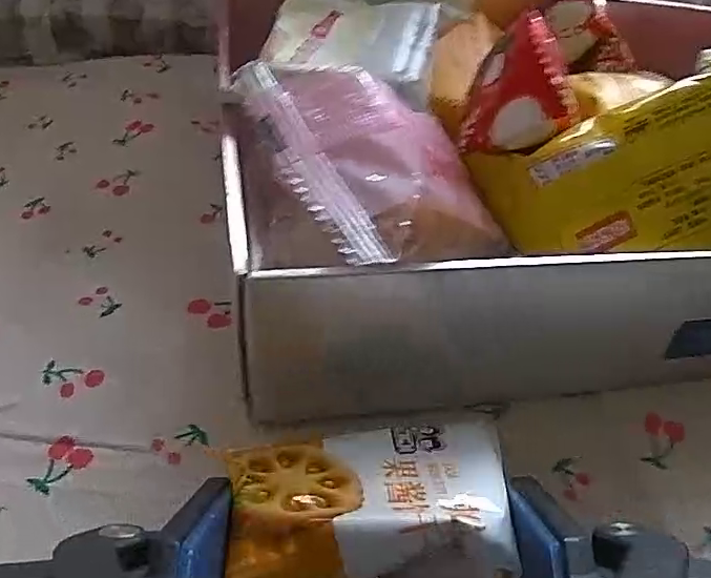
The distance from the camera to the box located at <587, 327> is 7.2 inches.
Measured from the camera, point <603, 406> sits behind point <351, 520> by 2.7 inches.
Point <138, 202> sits 10.3 inches from the camera.
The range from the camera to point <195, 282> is 9.1 inches.
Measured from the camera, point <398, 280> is 6.5 inches away.
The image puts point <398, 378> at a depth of 7.3 inches.
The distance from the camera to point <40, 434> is 7.3 inches.
